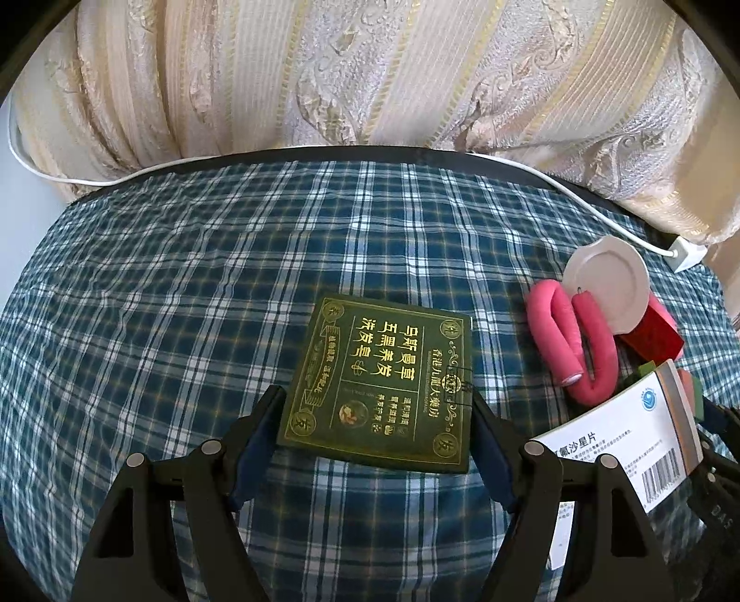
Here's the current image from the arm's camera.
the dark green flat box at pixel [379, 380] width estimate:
6.4 centimeters
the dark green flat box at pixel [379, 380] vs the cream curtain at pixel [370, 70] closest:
the dark green flat box
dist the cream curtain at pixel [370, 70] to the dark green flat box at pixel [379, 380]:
27.2 centimeters
